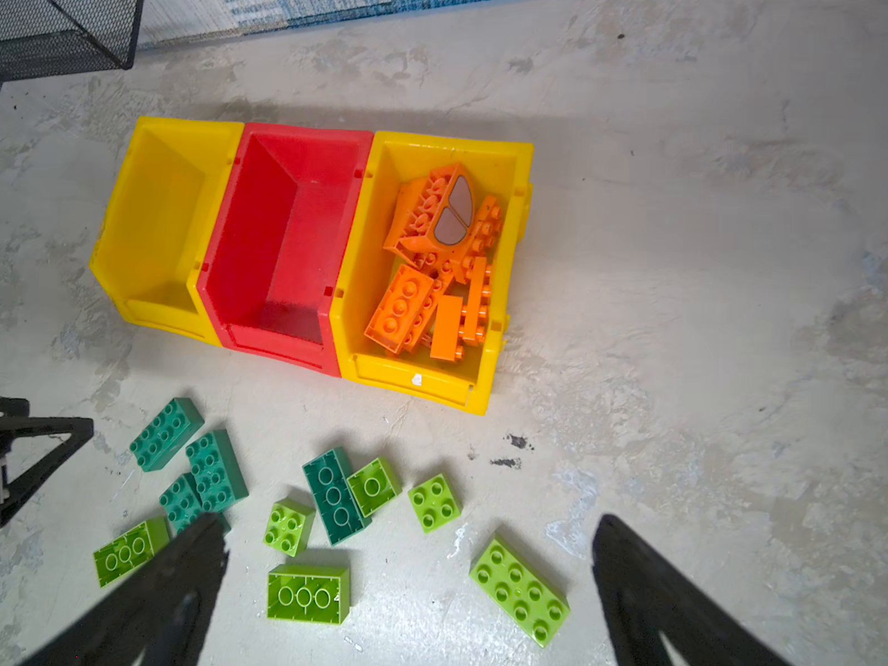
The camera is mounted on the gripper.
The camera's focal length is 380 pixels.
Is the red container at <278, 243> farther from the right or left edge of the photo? right
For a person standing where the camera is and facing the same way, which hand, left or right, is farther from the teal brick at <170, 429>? right
